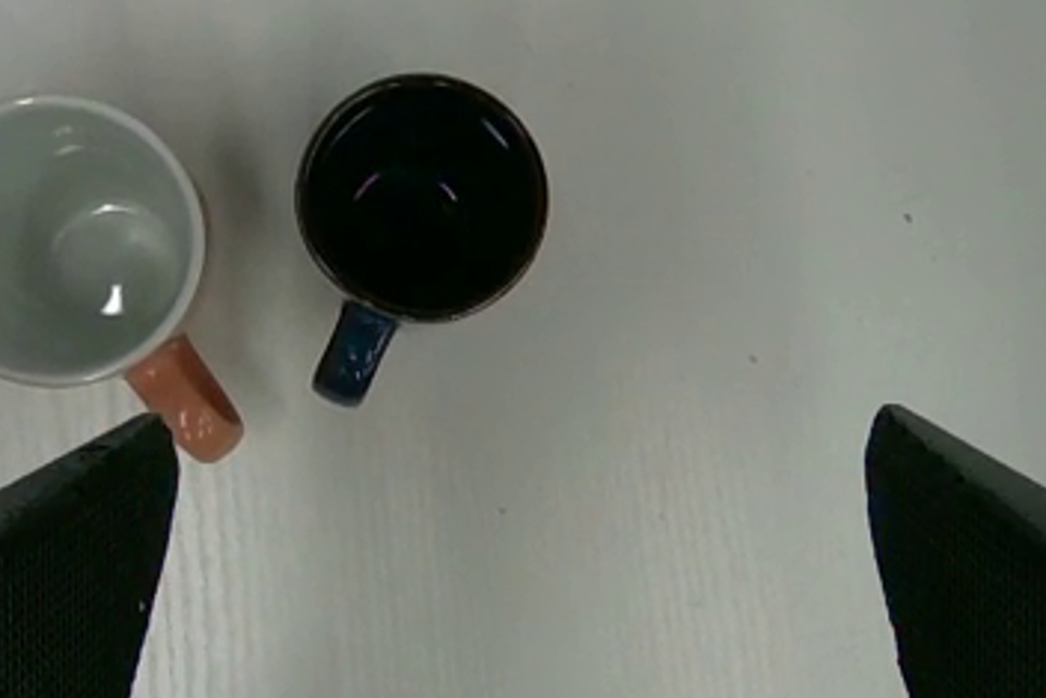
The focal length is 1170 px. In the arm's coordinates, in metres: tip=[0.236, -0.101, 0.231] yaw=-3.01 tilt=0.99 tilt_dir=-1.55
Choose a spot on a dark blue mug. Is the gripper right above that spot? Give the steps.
Dark blue mug: at (426, 179)
Going straight down, the gripper lands at: (403, 421)
Error right in the picture ≈ 0.004 m
Error up in the picture ≈ 0.072 m
Picture right, in the arm's axes = (cos(yaw), sin(yaw)) = (cos(-3.01), sin(-3.01)) = (-0.991, -0.131)
Picture up, in the arm's axes = (-sin(yaw), cos(yaw)) = (0.131, -0.991)
Move = error right × picture right + error up × picture up = 0.004 × (-0.991, -0.131) + 0.072 × (0.131, -0.991) = (0.005, -0.072) m
New position = tip + move = (0.236, -0.101) + (0.005, -0.072) = (0.241, -0.173) m
Distance to move = √(0.005² + (-0.072)²) = 0.072 m
Lined up (within 0.02 m)? 0.072 ≥ 0.02, so no
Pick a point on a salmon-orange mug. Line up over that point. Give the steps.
Salmon-orange mug: at (54, 224)
Going straight down, the gripper lands at: (403, 421)
Error right in the picture ≈ -0.104 m
Error up in the picture ≈ 0.059 m
Picture right, in the arm's axes = (cos(yaw), sin(yaw)) = (cos(-3.01), sin(-3.01)) = (-0.991, -0.131)
Picture up, in the arm's axes = (-sin(yaw), cos(yaw)) = (0.131, -0.991)
Move = error right × picture right + error up × picture up = -0.104 × (-0.991, -0.131) + 0.059 × (0.131, -0.991) = (0.111, -0.045) m
New position = tip + move = (0.236, -0.101) + (0.111, -0.045) = (0.347, -0.146) m
Distance to move = √(0.111² + (-0.045)²) = 0.120 m
Already lined up (within 0.02 m)? 0.120 ≥ 0.02, so no
